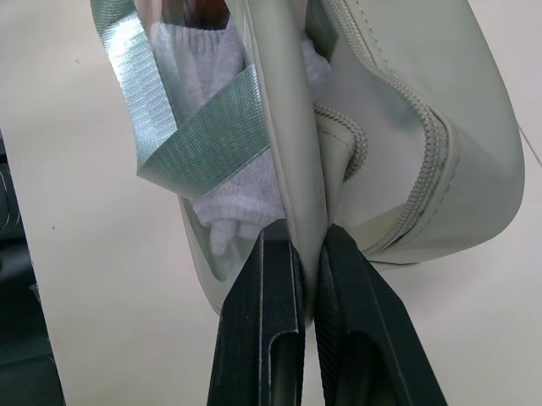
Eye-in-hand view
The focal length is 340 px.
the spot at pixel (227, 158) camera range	0.106 m
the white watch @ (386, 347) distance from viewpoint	Not in frame
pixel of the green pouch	(297, 168)
